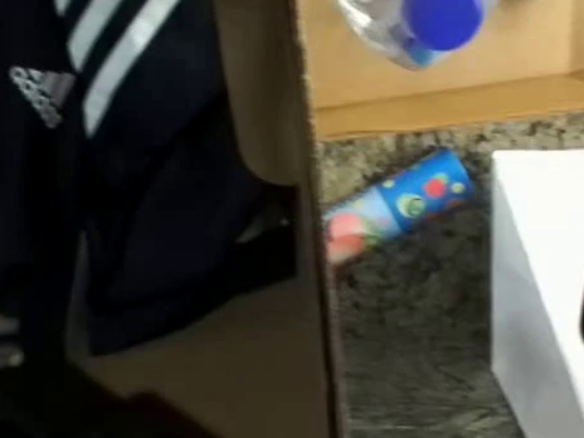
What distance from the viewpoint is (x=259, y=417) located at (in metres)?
0.411

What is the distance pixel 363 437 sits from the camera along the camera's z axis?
1.805 ft

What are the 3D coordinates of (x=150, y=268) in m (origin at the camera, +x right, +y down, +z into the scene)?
(-0.068, 0.024, 0.439)

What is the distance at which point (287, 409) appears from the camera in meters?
0.416

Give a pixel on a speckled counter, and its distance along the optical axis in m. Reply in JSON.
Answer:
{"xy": [418, 355], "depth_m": 0.635}

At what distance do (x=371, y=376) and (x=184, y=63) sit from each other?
0.296 m

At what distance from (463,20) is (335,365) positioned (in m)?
0.149

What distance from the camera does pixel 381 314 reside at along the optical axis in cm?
64.9

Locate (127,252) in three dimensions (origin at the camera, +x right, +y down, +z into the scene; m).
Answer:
(-0.080, 0.016, 0.442)

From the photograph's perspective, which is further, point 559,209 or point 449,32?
point 559,209

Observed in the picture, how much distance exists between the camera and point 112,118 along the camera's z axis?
0.407 m

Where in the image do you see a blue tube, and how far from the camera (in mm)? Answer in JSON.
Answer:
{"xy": [405, 202], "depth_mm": 578}

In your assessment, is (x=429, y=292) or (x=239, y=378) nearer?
(x=239, y=378)

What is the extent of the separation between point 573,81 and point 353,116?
133 mm

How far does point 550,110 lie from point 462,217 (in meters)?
0.098

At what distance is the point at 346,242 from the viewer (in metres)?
0.587

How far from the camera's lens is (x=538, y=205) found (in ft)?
1.654

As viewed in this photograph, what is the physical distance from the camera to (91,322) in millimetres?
452

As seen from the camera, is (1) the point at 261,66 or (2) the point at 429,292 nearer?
(1) the point at 261,66
